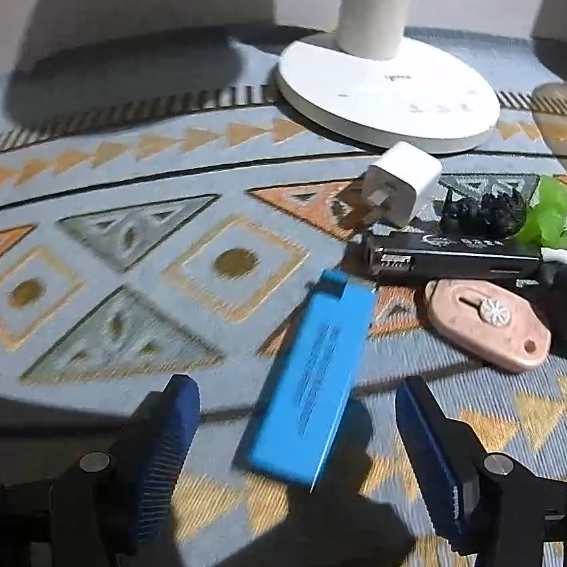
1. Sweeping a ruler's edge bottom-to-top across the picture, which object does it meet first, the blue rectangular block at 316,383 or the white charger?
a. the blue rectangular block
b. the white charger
a.
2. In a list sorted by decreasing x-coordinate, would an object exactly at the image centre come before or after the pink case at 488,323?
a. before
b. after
b.
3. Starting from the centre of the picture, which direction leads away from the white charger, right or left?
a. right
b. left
b.
